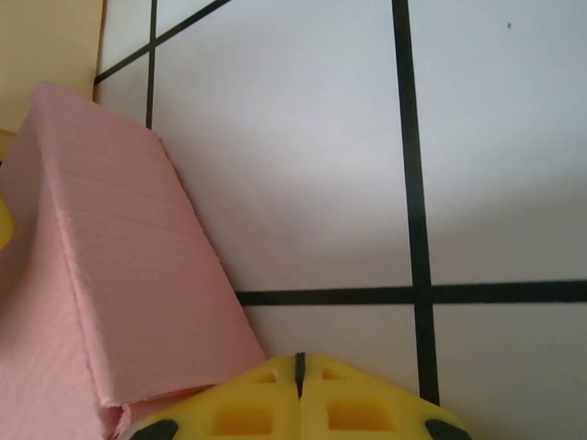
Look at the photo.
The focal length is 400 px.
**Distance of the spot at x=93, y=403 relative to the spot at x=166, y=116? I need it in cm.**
10.6

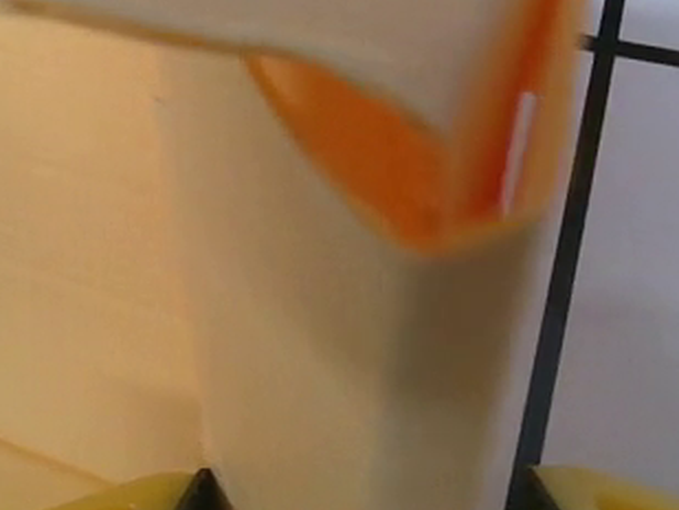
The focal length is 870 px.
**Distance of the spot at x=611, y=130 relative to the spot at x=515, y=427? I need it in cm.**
5.8

